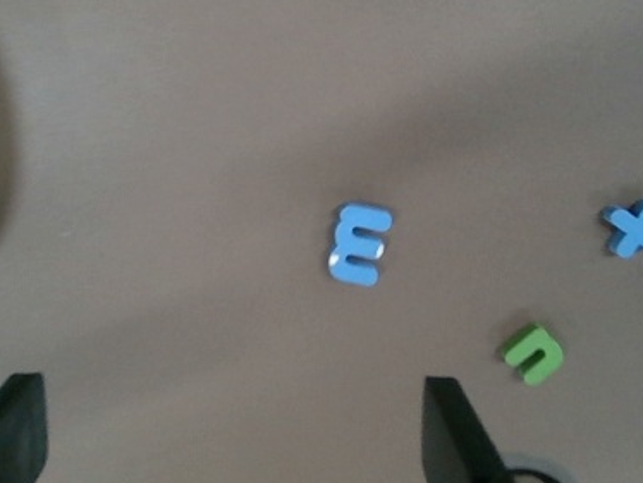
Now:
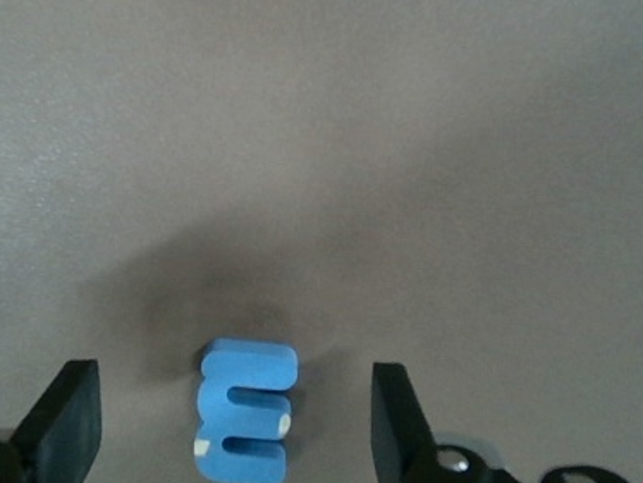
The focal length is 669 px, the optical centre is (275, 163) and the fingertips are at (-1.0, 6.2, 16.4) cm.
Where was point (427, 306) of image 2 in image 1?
[461, 194]
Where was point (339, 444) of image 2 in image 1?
[407, 267]
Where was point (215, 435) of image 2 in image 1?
[342, 253]
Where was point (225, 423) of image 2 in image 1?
[349, 246]
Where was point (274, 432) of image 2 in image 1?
[374, 254]
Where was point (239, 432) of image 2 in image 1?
[356, 252]
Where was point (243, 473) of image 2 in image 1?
[354, 276]
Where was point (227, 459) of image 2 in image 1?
[347, 267]
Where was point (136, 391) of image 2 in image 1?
[295, 226]
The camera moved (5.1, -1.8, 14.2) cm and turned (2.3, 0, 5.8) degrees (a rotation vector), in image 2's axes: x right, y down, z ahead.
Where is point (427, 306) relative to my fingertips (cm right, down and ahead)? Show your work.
Same point in image 1: (461, 194)
Lens distortion: small
Without the rotation = (461, 194) rotated by (-2.3, 0, -5.8) degrees = (465, 202)
Parallax in y = 202 − 306 = -104 px
Pixels from centre = 202 − 163 = 39 px
Depth = (focal length × move down − pixels from centre × move ahead) / parallax = (669 × (-1.8) − 39 × 14.2) / (-104) = (-1204.2 − 553.8) / (-104) = -1758 / (-104) = 16.9 cm
Right of the camera = (x − centre x) × depth / focal length = (427 − 275) × 16.9 / 669 = 3.8 cm
Down from the camera = (y − centre y) × depth / focal length = (306 − 163) × 16.9 / 669 = 3.6 cm
Offset = (right, down, depth) − fingertips = (3.8, 3.6, 16.9) − (-1.0, 6.2, 16.4) = (4.8, -2.6, 0.5) cm
Would closing now pinch that exact spot? no
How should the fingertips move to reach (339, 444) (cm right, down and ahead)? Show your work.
Same point in image 1: (407, 267)
Lens distortion: small
Without the rotation = (407, 267) rotated by (-2.3, 0, -5.8) degrees = (419, 281)
Parallax in y = 281 − 444 = -163 px
Pixels from centre = 281 − 163 = 118 px
Depth = (focal length × move down − pixels from centre × move ahead) / parallax = (669 × (-1.8) − 118 × 14.2) / (-163) = (-1204.2 − 1675.6) / (-163) = -2879.8 / (-163) = 17.7 cm
Right of the camera = (x − centre x) × depth / focal length = (339 − 275) × 17.7 / 669 = 1.7 cm
Down from the camera = (y − centre y) × depth / focal length = (444 − 163) × 17.7 / 669 = 7.4 cm
Offset = (right, down, depth) − fingertips = (1.7, 7.4, 17.7) − (-1.0, 6.2, 16.4) = (2.7, 1.2, 1.3) cm
Would closing now pinch that exact spot? maybe
